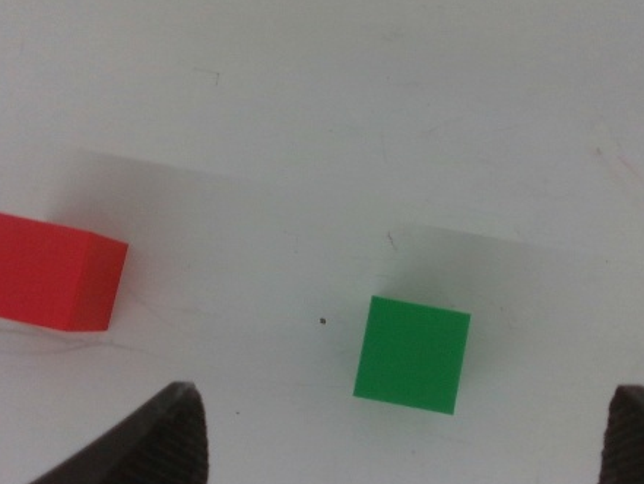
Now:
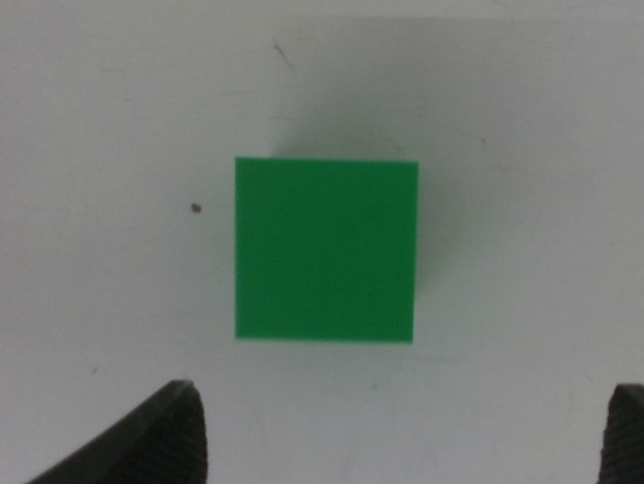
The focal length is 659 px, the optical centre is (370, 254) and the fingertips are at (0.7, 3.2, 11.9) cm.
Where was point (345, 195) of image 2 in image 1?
[429, 325]
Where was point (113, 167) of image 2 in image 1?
[277, 288]
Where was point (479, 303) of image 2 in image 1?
[488, 408]
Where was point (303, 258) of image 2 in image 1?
[399, 356]
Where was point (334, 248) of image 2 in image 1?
[418, 353]
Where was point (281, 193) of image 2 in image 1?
[395, 319]
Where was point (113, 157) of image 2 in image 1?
[279, 282]
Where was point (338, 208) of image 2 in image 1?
[424, 332]
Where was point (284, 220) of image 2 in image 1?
[393, 334]
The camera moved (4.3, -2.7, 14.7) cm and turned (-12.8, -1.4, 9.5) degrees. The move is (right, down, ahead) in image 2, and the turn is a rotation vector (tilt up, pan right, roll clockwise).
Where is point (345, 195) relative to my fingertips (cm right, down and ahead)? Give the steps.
In image 1: (429, 325)
Lens distortion: small
Without the rotation = (429, 325) rotated by (12.8, 1.4, -9.5) degrees = (444, 166)
Disparity in x = 444 − 345 = 99 px
Pixels from centre = 444 − 370 = 74 px
Depth = (focal length × move right − pixels from centre × move ahead) / disparity = (659 × 4.3 − 74 × 14.7) / 99 = (2833.7 − 1087.8) / 99 = 1745.9 / 99 = 17.6 cm
Right of the camera = (x − centre x) × depth / focal length = (345 − 370) × 17.6 / 659 = -0.7 cm
Down from the camera = (y − centre y) × depth / focal length = (195 − 254) × 17.6 / 659 = -1.6 cm
From the fingertips = (right, down, depth) − fingertips = (-0.7, -1.6, 17.6) − (0.7, 3.2, 11.9) = (-1.4, -4.8, 5.7) cm
Between the fingers? no
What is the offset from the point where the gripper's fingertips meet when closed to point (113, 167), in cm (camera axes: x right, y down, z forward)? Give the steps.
In image 1: (277, 288)
Lens distortion: small
Without the rotation = (277, 288) rotated by (12.8, 1.4, -9.5) degrees = (287, 154)
Disparity in x = 287 − 113 = 174 px
Pixels from centre = 287 − 370 = -83 px
Depth = (focal length × move right − pixels from centre × move ahead) / disparity = (659 × 4.3 − (-83) × 14.7) / 174 = (2833.7 − (-1220.1)) / 174 = 4053.8 / 174 = 23.3 cm
Right of the camera = (x − centre x) × depth / focal length = (113 − 370) × 23.3 / 659 = -9.1 cm
Down from the camera = (y − centre y) × depth / focal length = (167 − 254) × 23.3 / 659 = -3.1 cm
From the fingertips = (right, down, depth) − fingertips = (-9.1, -3.1, 23.3) − (0.7, 3.2, 11.9) = (-9.8, -6.3, 11.4) cm
Between the fingers? no
